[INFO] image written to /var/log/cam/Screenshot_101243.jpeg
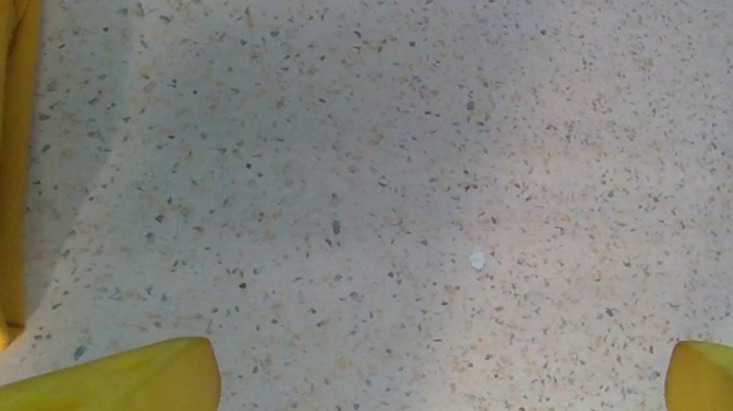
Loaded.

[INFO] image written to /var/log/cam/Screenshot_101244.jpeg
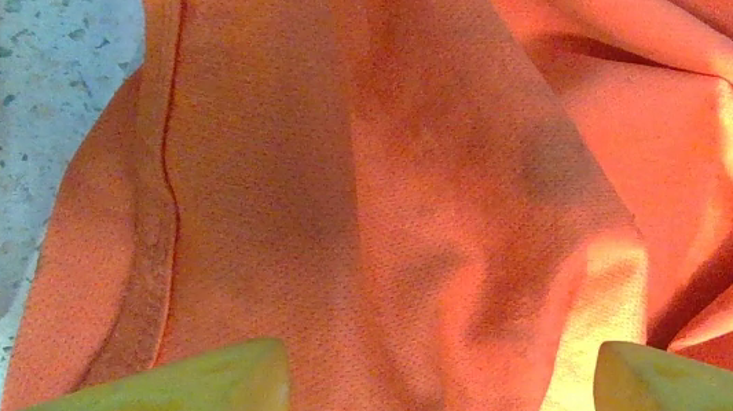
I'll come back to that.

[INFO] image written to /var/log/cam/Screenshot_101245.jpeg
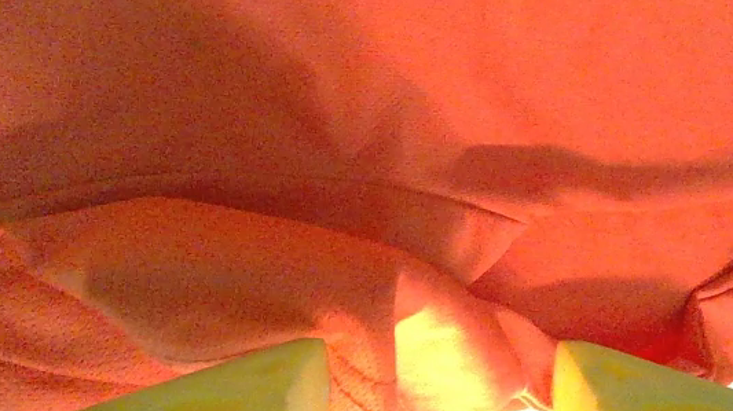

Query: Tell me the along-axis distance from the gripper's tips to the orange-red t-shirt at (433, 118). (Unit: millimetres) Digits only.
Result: 105
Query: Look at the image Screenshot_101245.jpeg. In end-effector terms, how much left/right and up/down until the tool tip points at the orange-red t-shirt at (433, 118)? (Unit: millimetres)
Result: 3 left; 5 up
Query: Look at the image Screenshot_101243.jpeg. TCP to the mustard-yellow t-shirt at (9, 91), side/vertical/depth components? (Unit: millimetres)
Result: 143 left; 17 up; 98 forward
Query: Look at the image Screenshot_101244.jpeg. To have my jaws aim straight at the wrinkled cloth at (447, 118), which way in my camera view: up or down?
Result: up
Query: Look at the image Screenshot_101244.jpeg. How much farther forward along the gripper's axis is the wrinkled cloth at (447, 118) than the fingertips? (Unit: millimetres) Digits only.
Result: 77
